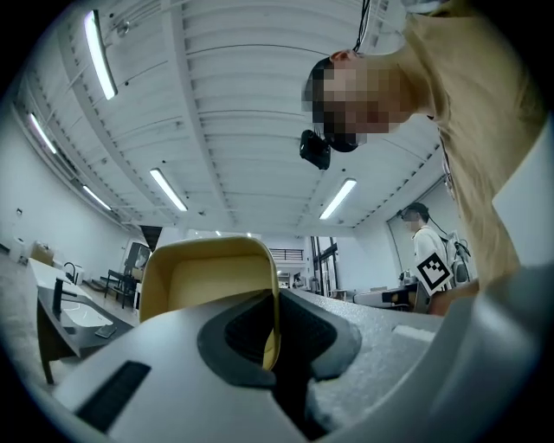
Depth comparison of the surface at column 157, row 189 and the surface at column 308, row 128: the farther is the surface at column 157, row 189.
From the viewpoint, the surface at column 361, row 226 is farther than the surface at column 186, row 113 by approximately 263 centimeters.
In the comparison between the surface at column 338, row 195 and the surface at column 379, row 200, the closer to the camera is the surface at column 338, row 195.
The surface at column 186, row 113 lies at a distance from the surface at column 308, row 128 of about 149 centimeters.
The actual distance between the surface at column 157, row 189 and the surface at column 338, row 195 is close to 389 centimeters.
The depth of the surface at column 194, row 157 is 180 centimeters.
